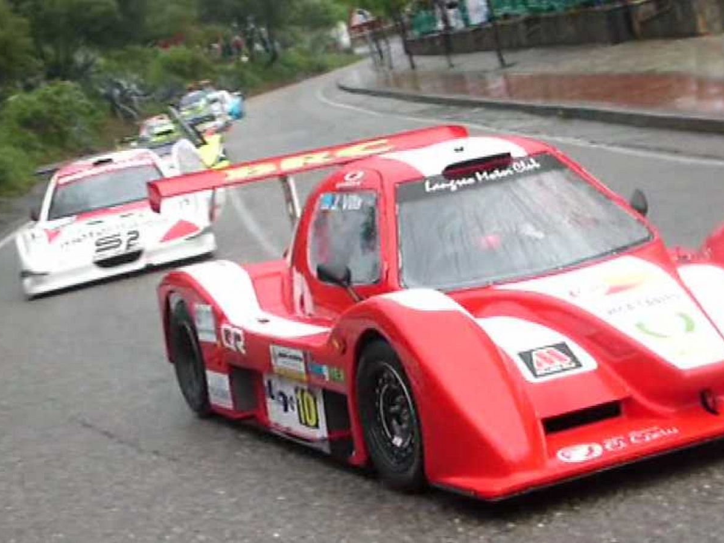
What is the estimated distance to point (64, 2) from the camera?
58.0 metres

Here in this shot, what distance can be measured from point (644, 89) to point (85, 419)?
61.0ft

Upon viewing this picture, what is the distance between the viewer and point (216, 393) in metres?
8.85

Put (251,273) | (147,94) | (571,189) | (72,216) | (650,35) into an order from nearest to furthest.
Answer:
1. (571,189)
2. (251,273)
3. (72,216)
4. (650,35)
5. (147,94)

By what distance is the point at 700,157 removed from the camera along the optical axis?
60.8 feet

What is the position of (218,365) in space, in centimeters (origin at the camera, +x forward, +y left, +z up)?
(870, 76, -50)

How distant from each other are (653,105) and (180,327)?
1550cm

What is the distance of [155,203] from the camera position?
8927mm

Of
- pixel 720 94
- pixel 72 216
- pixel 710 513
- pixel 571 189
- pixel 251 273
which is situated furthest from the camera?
pixel 720 94

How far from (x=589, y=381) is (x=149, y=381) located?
5.23 meters

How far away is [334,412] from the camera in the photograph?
7.20m

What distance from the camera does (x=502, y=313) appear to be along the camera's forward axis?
679cm

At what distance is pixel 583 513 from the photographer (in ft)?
19.7

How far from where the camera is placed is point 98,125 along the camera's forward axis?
52100 millimetres

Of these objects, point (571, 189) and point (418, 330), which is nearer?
point (418, 330)

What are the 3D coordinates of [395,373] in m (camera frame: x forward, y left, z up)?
(6.37, -0.13, -0.40)

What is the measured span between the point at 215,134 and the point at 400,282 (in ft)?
75.9

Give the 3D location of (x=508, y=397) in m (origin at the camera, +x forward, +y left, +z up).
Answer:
(5.98, -0.53, -0.46)

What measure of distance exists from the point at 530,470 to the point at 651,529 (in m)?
0.47

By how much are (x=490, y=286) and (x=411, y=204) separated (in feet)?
2.22

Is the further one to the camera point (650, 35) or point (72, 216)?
point (650, 35)

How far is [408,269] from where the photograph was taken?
720 cm

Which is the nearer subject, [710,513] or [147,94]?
[710,513]
